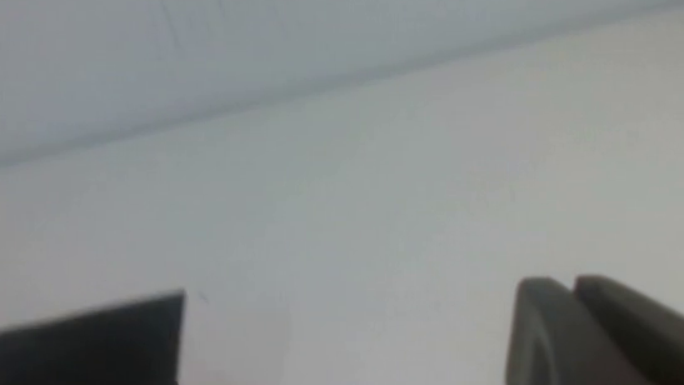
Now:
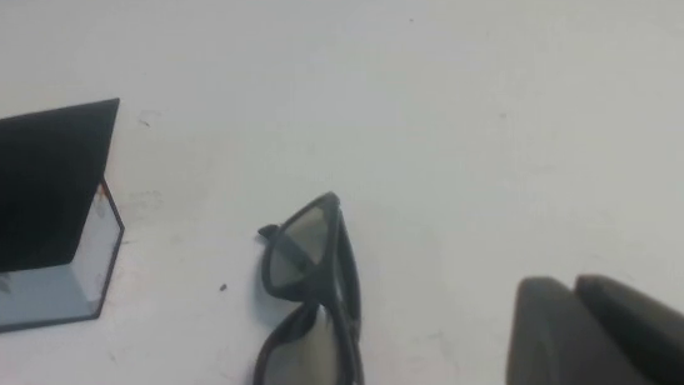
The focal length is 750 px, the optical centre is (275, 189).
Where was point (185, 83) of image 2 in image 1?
[245, 267]
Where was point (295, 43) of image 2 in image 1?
[344, 225]
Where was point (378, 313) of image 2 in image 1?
out of view
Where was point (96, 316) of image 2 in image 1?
out of view
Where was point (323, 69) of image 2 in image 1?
[371, 253]
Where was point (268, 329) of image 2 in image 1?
out of view
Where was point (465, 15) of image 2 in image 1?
[501, 198]
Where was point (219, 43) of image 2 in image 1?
[273, 225]
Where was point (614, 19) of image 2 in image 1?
[641, 204]
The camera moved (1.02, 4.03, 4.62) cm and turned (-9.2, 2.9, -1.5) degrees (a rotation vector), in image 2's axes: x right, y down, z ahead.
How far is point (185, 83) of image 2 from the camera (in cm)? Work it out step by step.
Match in image 1: (245, 267)
Lens distortion: small
With the camera's turn undone = (245, 267) rotated by (9.2, -2.9, 1.5) degrees = (207, 145)
Shift in y = 145 − 83 = 62 px
Pixels from centre = 145 − 189 = -44 px
Depth = (focal length × move down − pixels from centre × move ahead) ÷ shift = (750 × 4.03 − (-44) × 4.62) ÷ 62 = (3022.5 − (-203.28)) ÷ 62 = 3225.78 ÷ 62 = 52.0 cm
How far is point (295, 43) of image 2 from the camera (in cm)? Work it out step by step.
Match in image 1: (344, 225)
Lens distortion: small
With the camera's turn undone = (344, 225) rotated by (9.2, -2.9, 1.5) degrees = (307, 106)
Shift in y = 106 − 43 = 63 px
Pixels from centre = 106 − 189 = -83 px
Depth = (focal length × move down − pixels from centre × move ahead) ÷ shift = (750 × 4.03 − (-83) × 4.62) ÷ 63 = (3022.5 − (-383.46)) ÷ 63 = 3405.96 ÷ 63 = 54.1 cm
